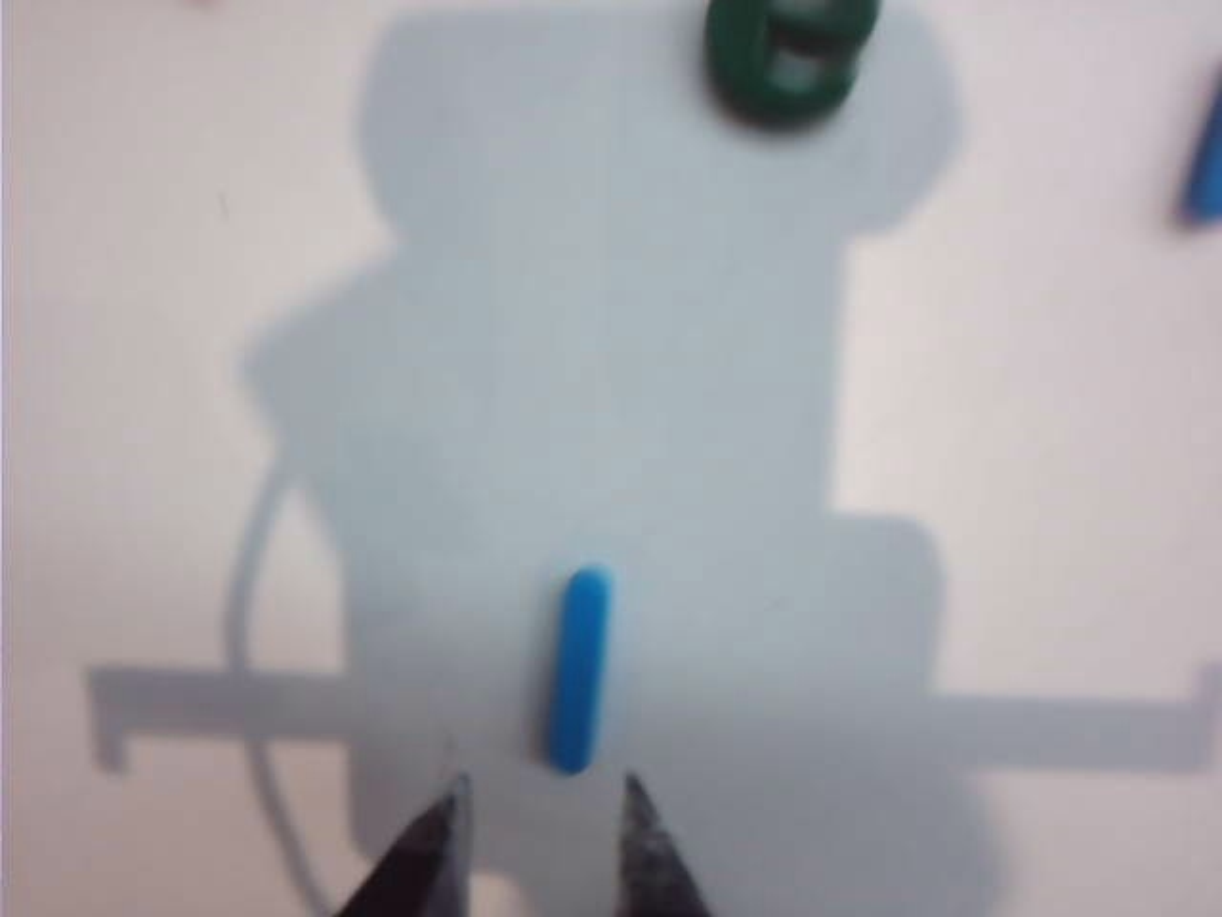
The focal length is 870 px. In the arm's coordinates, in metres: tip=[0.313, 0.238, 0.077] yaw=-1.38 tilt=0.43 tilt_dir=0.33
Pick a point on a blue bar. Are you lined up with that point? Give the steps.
Blue bar: pixel (587, 597)
Where the gripper would land: (583, 668)
Error right in the image ~ 0.000 m
Error up in the image ~ 0.011 m
Image right, in the arm's axes = (cos(yaw), sin(yaw)) = (cos(-1.38), sin(-1.38)) = (0.190, -0.982)
Image up, in the arm's axes = (-sin(yaw), cos(yaw)) = (0.982, 0.190)
Move = error right * image right + error up * image up = 0.000 * (0.190, -0.982) + 0.011 * (0.982, 0.190) = (0.011, 0.002) m
Target = tip + move = (0.313, 0.238) + (0.011, 0.002) = (0.324, 0.240) m
Length of the move = sqrt(0.011**2 + 0.002**2) = 0.011 m
Lined up (within 0.02 m)? 0.011 < 0.02, so yes
